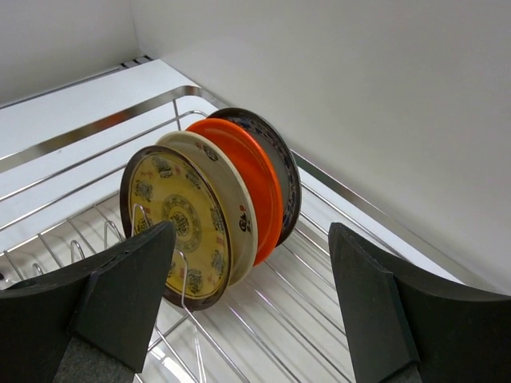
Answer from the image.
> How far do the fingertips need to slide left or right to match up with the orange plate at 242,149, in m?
left 0.013 metres
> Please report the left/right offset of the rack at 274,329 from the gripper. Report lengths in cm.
right 1.7 centimetres
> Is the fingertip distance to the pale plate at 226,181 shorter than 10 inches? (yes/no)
yes
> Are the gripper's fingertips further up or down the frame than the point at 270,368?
up
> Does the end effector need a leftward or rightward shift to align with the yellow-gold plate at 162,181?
left
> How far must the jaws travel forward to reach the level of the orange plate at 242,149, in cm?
11.9 centimetres
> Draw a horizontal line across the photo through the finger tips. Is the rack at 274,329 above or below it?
below
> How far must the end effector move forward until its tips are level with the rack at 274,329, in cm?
1.2 centimetres
